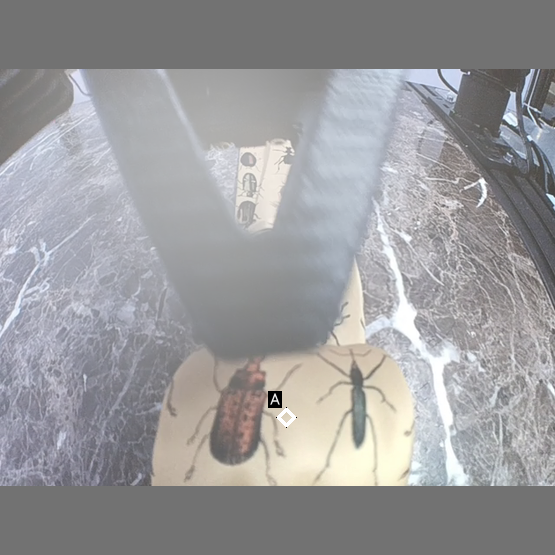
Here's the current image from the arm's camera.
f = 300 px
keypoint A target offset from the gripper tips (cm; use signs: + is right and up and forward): (0.0, 4.7, -3.0)
